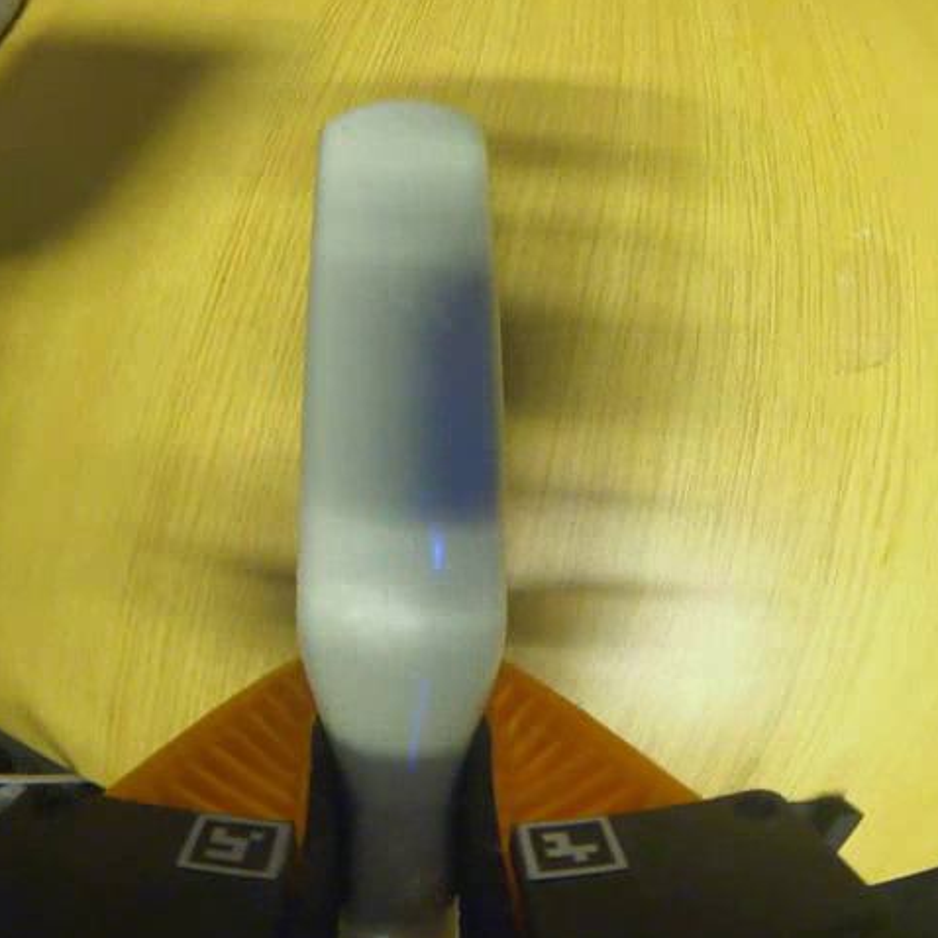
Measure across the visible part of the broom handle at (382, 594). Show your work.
Real size ≈ 3.5 cm
Edge pixels: (299, 594), (505, 594)
Size in the image = 505 - 299 = 206 px
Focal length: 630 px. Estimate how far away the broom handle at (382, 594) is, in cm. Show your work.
Distance from the camera = focal length · real size / size in the image = 630 · 3.5 / 206 = 10.7 cm
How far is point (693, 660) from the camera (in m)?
0.161
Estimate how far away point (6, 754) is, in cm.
77.5
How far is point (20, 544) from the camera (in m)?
0.210
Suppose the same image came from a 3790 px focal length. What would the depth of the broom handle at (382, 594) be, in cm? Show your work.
Distance from the camera = focal length · real size / size in the image = 3790 · 3.5 / 206 = 64.4 cm
